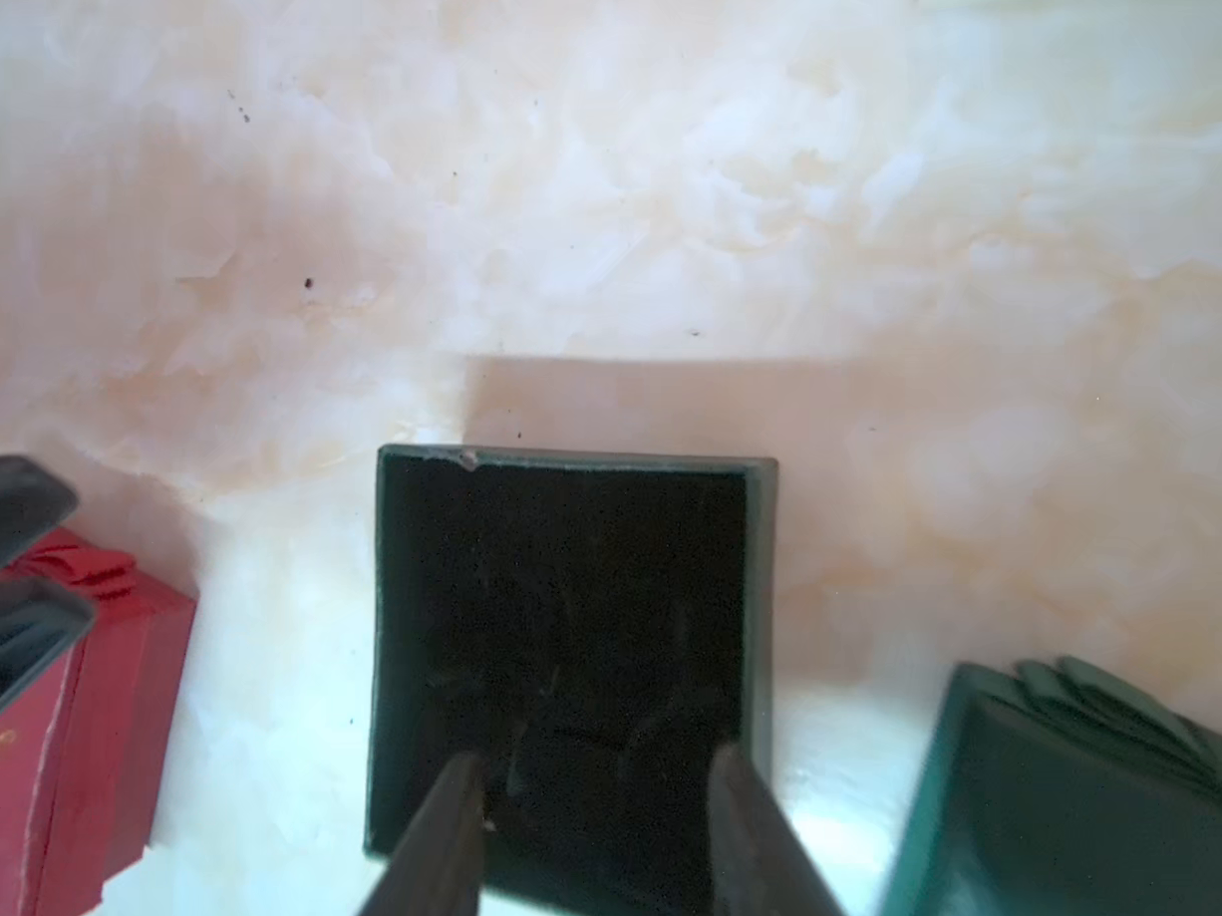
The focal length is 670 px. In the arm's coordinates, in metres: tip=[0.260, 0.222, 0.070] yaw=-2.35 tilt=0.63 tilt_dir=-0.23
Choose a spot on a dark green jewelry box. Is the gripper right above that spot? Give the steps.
Dark green jewelry box: at (1134, 874)
Going straight down, the gripper lands at: (641, 733)
Offset right in the picture ≈ 0.075 m
Offset up in the picture ≈ -0.015 m
Picture right, in the arm's axes = (cos(yaw), sin(yaw)) = (cos(-2.35), sin(-2.35)) = (-0.703, -0.711)
Picture up, in the arm's axes = (-sin(yaw), cos(yaw)) = (0.711, -0.703)
Move = offset right * picture right + offset up * picture up = 0.075 * (-0.703, -0.711) + (-0.015) * (0.711, -0.703) = (-0.063, -0.043) m
New position = tip + move = (0.260, 0.222) + (-0.063, -0.043) = (0.197, 0.179) m
Distance to move = sqrt((-0.063)^2 + (-0.043)^2) = 0.076 m
Lined up (within 0.02 m)? 0.076 >= 0.02, so no
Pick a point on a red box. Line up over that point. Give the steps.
Red box: at (31, 820)
Going straight down, the gripper lands at: (641, 733)
Offset right in the picture ≈ -0.163 m
Offset up in the picture ≈ -0.043 m
Picture right, in the arm's axes = (cos(yaw), sin(yaw)) = (cos(-2.35), sin(-2.35)) = (-0.703, -0.711)
Picture up, in the arm's axes = (-sin(yaw), cos(yaw)) = (0.711, -0.703)
Move = offset right * picture right + offset up * picture up = -0.163 * (-0.703, -0.711) + (-0.043) * (0.711, -0.703) = (0.084, 0.146) m
New position = tip + move = (0.260, 0.222) + (0.084, 0.146) = (0.344, 0.368) m
Distance to move = sqrt(0.084^2 + 0.146^2) = 0.168 m
Lined up to begin with (within 0.02 m)? 0.168 >= 0.02, so no
